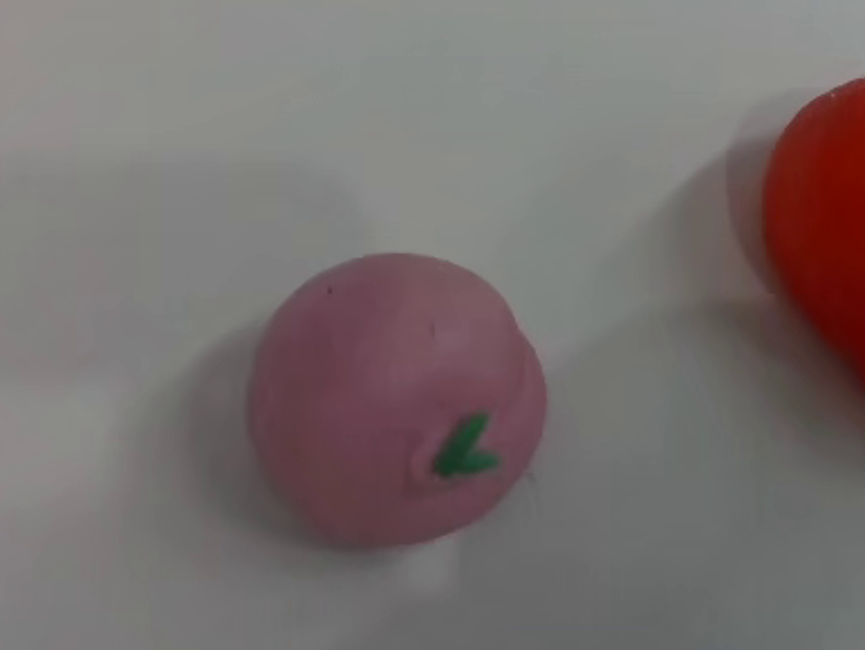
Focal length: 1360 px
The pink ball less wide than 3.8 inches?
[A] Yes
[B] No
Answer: A
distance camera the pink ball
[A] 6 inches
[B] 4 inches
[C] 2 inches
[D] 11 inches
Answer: D
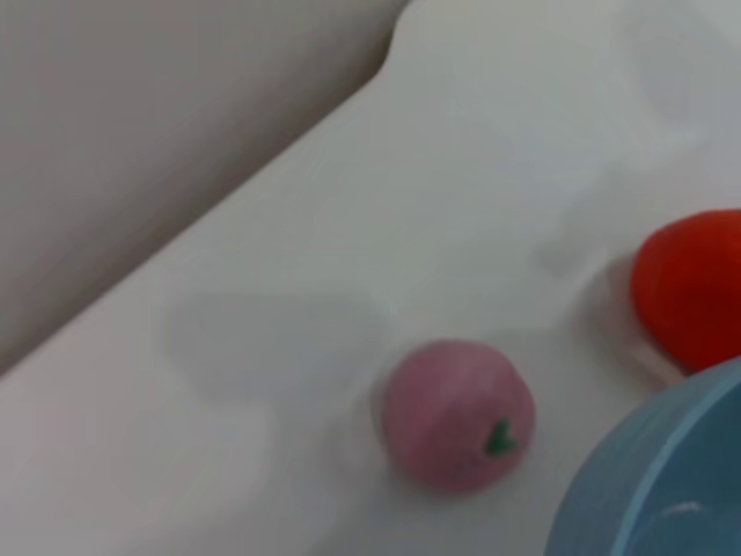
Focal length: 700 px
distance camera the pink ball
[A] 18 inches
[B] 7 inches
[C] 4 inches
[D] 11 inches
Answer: D
